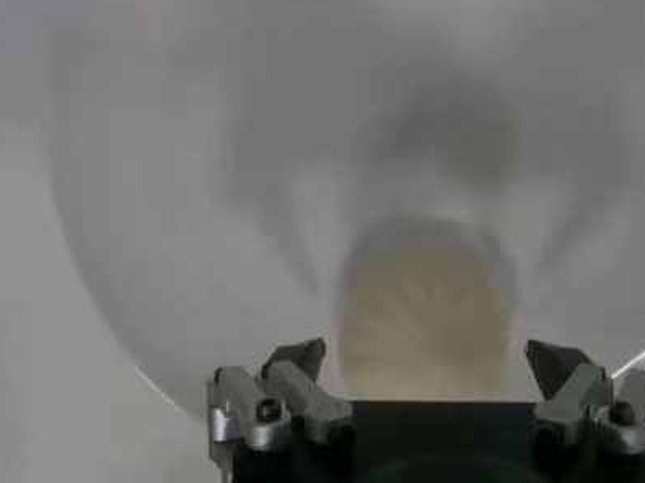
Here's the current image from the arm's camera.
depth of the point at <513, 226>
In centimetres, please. 26.0 centimetres
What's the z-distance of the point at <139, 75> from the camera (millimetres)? 241 millimetres
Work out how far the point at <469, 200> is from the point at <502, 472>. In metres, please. 0.150 metres
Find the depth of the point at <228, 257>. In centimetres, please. 26.0 centimetres
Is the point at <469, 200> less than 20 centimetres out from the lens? no
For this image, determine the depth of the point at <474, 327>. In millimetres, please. 268 millimetres
